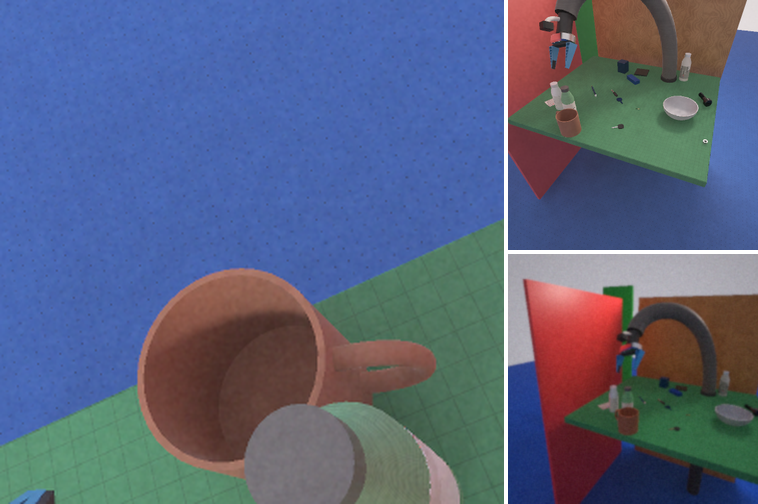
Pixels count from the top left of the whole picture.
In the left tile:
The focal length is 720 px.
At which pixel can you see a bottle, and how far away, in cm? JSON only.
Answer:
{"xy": [333, 470], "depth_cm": 18.2}

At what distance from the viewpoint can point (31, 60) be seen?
67.37 inches

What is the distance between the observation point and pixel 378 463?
0.666ft

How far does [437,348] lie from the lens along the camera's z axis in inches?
13.34

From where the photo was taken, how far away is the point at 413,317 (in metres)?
0.349

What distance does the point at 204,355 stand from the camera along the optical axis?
13.66 inches

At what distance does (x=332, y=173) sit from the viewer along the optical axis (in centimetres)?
129.2

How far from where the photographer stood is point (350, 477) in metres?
0.180

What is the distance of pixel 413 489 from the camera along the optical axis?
0.700 feet

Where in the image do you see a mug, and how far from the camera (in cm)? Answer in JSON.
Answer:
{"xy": [253, 365], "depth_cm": 36.7}
